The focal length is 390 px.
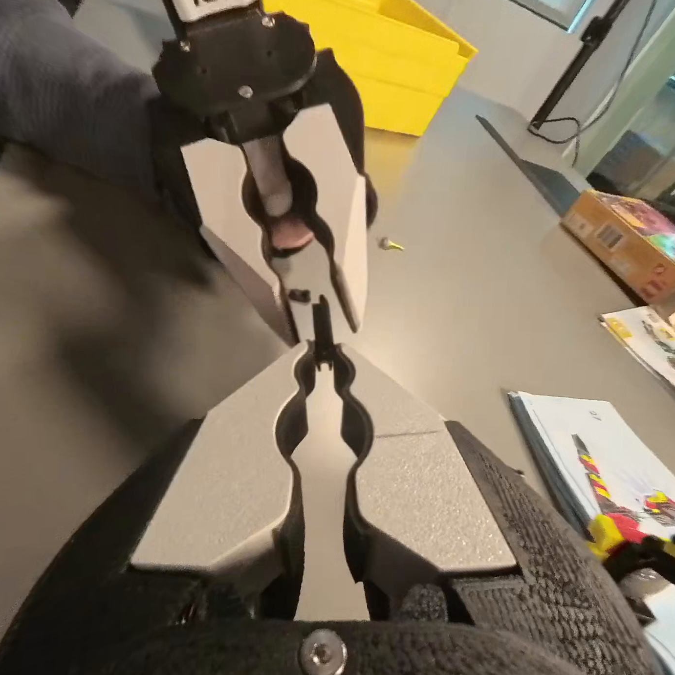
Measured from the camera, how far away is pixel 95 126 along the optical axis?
252mm

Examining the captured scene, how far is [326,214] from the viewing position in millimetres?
165

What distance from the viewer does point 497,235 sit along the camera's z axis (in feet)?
1.45

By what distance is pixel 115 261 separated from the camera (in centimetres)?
22.9

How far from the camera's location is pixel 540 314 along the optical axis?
363mm

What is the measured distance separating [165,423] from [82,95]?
0.21 m

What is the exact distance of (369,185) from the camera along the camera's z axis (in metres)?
0.27

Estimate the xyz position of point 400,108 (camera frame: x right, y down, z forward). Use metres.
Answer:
(0.073, -0.269, 0.509)

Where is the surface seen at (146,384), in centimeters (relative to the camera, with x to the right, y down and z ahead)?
(-9.1, 2.3, 18.4)

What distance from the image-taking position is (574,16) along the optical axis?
2957 mm

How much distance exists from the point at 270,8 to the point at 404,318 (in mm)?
297

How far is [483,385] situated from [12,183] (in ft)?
1.05

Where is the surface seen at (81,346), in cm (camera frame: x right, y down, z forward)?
(-12.2, 0.5, 18.5)

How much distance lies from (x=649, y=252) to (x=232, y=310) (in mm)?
464

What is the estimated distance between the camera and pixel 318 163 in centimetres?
17.4

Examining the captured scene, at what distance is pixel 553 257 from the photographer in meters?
0.46

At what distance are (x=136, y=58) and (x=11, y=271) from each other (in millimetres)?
319

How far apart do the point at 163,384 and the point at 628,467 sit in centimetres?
28.7
